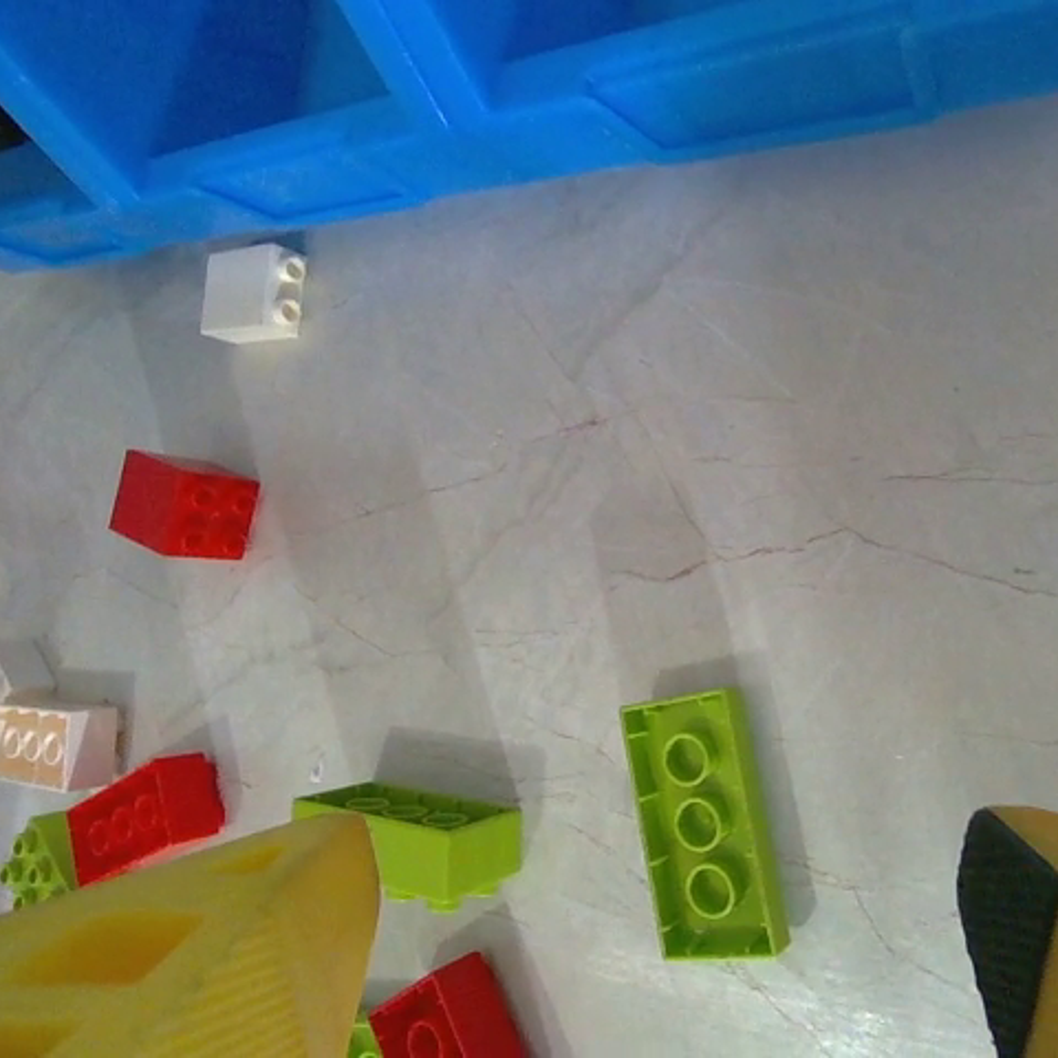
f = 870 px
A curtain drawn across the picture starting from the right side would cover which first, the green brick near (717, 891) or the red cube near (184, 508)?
The green brick
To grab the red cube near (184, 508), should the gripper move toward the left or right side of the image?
Left
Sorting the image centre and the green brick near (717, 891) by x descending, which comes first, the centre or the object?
The object
